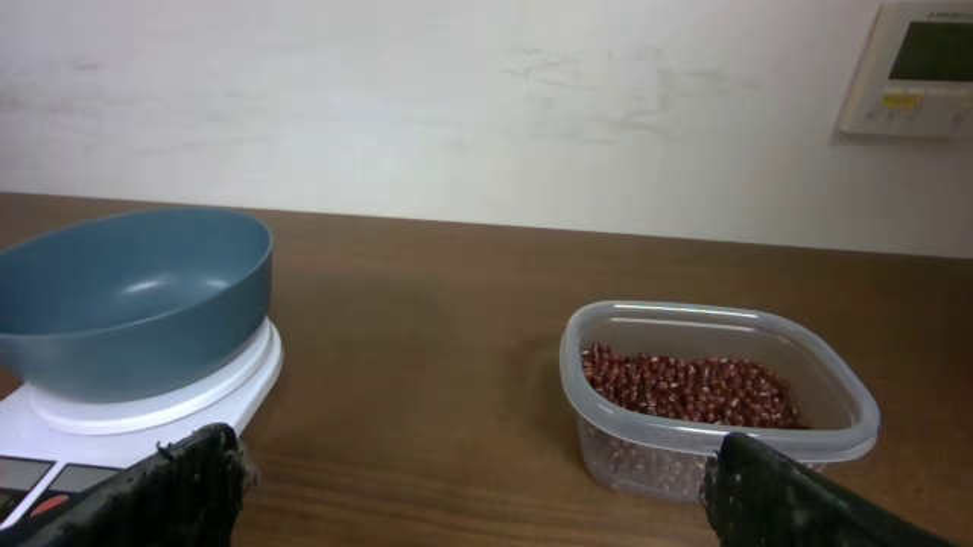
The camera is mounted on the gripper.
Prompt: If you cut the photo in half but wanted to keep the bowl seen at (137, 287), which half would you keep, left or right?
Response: left

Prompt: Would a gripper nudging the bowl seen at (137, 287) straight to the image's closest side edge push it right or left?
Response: left

